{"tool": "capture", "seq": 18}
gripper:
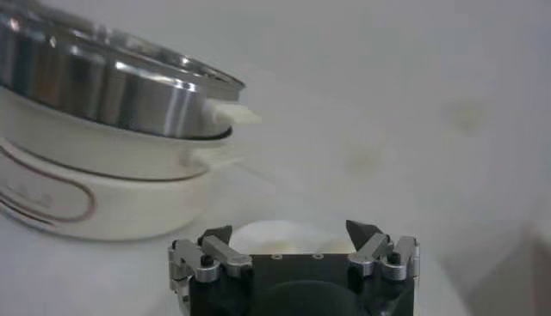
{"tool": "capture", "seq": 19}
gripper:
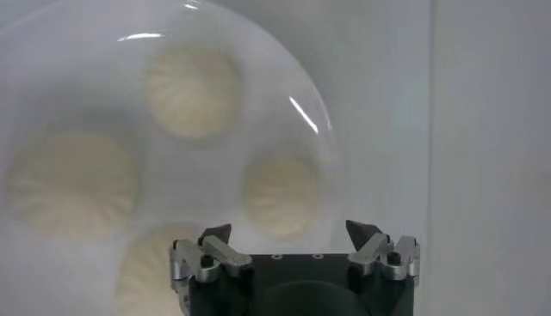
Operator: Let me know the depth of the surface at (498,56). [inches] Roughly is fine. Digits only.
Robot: 17
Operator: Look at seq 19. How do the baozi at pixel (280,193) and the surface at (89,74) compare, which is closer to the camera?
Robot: surface at (89,74)
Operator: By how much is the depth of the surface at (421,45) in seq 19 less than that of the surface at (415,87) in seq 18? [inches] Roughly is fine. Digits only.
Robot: 8
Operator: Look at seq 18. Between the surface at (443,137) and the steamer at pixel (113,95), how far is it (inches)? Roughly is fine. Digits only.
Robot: 24
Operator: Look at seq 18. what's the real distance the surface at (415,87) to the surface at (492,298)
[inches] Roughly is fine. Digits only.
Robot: 20
